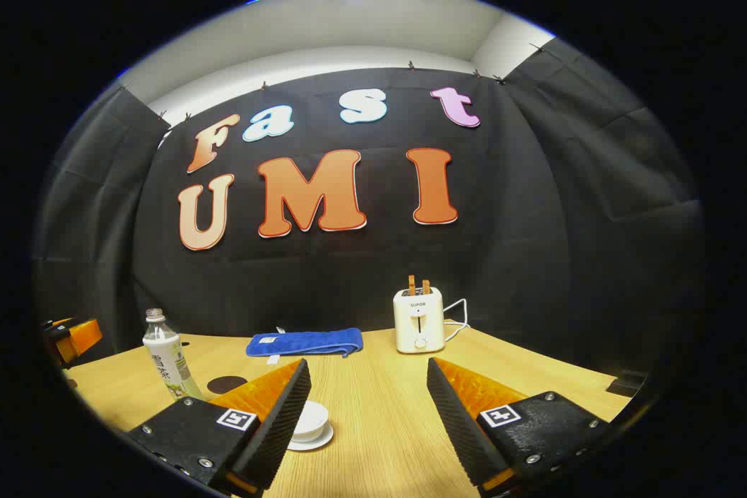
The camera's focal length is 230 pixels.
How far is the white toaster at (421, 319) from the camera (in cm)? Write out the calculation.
Actual size ≈ 11.8 cm
Opposite edges: (394, 322), (442, 318)
Size in the image = sqrt((442 - 394)^2 + (322 - 318)^2) = 48 px
Depth = focal length * actual size / size in the image = 230 * 11.8 / 48 = 56.5 cm
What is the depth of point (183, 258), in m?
0.677
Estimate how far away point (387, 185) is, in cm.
73.2
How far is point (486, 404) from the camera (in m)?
0.073
